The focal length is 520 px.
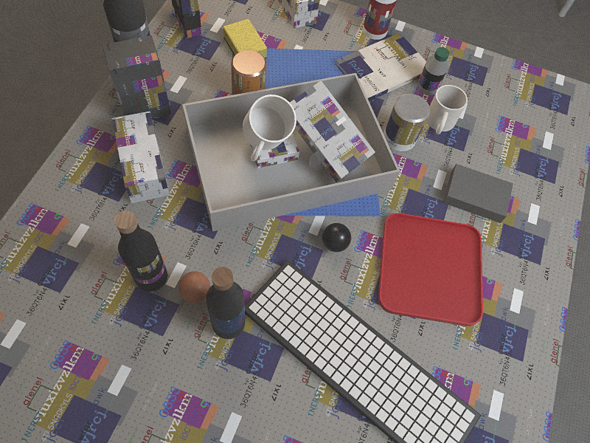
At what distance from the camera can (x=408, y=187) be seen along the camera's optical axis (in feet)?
3.625

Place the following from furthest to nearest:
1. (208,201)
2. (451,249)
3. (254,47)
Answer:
1. (254,47)
2. (451,249)
3. (208,201)

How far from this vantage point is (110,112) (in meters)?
1.135

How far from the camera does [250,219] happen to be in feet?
3.367

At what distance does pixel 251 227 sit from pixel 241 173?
4.85 inches

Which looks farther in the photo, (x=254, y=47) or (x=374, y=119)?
(x=254, y=47)

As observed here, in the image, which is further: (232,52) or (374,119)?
(232,52)

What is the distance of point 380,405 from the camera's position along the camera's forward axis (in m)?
0.886

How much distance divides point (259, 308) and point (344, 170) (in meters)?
0.319

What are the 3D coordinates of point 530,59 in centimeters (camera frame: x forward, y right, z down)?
(224.0, 101.0, -69.4)

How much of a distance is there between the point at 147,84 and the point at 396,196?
21.82 inches

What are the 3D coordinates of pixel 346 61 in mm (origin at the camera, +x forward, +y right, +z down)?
(1235, 123, -377)

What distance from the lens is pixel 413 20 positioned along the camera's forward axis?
2295mm

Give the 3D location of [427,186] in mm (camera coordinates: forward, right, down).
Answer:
(1110, 281, -74)

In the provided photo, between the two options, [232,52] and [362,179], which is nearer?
[362,179]

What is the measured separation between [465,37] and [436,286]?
5.370ft

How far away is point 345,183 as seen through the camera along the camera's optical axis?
100.9cm

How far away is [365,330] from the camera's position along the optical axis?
0.940 m

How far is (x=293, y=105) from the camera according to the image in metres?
1.031

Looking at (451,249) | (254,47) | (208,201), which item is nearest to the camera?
(208,201)

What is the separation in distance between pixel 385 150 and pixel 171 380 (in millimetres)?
600

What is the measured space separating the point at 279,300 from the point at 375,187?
1.008 feet

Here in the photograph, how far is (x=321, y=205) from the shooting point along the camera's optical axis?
1065 mm
